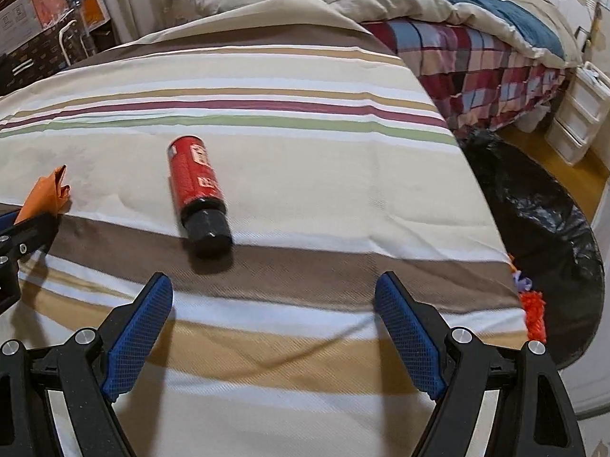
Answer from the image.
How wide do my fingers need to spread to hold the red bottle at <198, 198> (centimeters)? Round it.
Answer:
Approximately 2 cm
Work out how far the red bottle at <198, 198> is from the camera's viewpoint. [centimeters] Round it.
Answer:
Approximately 13 cm
